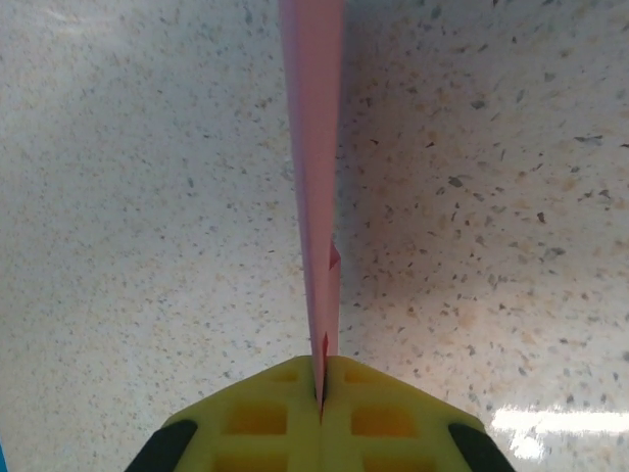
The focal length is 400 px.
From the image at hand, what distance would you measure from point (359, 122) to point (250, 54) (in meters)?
0.065

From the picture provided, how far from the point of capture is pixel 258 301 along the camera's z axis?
0.644ft

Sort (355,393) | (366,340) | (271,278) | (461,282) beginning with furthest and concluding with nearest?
(271,278)
(366,340)
(461,282)
(355,393)

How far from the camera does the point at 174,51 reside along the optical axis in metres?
0.205

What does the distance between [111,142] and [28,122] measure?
113 mm

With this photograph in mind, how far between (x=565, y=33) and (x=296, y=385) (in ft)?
0.408

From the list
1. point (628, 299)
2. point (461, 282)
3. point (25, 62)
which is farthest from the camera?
point (25, 62)

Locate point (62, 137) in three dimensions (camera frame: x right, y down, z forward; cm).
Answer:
(-17.7, -6.9, 27.7)

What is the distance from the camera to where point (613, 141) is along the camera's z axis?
0.371ft

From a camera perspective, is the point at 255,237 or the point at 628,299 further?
the point at 255,237

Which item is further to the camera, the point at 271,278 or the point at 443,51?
the point at 271,278

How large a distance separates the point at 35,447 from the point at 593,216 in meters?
0.481

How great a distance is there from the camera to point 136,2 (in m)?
0.217

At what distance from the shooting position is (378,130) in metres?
0.151

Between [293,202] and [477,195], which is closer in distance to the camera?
[477,195]

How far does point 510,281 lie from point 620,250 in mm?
32

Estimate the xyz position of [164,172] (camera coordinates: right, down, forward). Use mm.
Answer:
(-84, -36, 222)

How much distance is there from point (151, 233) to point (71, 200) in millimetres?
92

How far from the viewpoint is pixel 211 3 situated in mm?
187

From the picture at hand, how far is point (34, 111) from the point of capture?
29.5 centimetres

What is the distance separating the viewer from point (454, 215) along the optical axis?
140 millimetres

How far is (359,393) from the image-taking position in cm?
7.1

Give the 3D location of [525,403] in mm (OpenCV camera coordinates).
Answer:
(73, 58, 136)
